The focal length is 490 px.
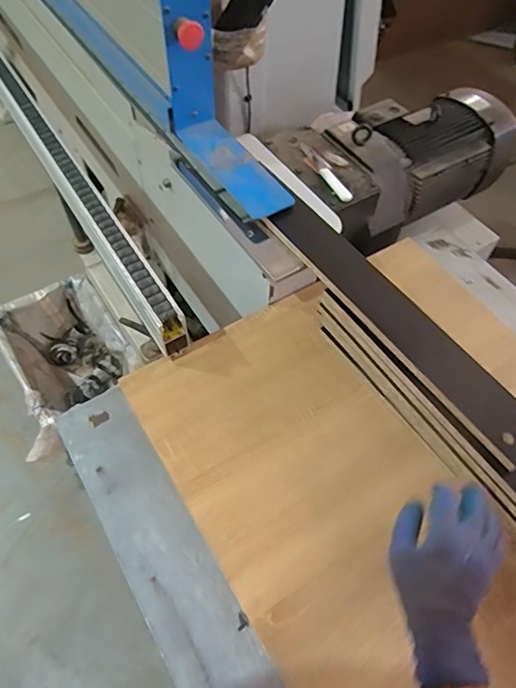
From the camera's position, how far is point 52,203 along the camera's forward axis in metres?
1.932

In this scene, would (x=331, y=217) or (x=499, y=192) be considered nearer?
(x=331, y=217)

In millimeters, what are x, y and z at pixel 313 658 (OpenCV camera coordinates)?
(64, 360, 565)

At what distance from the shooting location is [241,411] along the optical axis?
2.389ft

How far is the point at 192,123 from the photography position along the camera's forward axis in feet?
2.829

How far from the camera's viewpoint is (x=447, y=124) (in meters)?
1.017

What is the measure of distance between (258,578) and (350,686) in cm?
15.0

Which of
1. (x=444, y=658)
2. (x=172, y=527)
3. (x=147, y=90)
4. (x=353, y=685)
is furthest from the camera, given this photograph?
(x=147, y=90)

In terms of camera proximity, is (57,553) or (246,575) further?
(57,553)

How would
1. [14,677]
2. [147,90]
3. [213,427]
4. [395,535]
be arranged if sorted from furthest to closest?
[14,677] → [147,90] → [213,427] → [395,535]

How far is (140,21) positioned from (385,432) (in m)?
0.837

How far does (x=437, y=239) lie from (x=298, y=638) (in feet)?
2.345

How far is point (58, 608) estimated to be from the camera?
1252 millimetres

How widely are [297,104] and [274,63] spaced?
0.146m

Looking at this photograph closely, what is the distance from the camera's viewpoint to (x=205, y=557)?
0.623 metres

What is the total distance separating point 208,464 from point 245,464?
52 mm

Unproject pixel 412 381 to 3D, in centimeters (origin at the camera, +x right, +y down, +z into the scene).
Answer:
(20.8, 5.0, 66.2)

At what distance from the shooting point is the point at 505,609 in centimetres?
59.7

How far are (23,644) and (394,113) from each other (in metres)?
1.518

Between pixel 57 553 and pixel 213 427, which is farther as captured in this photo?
pixel 57 553

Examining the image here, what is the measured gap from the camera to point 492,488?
601 millimetres

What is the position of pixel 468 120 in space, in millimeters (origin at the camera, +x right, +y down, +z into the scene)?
(440, -467, 1032)

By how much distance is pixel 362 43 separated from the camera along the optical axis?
4.230 feet
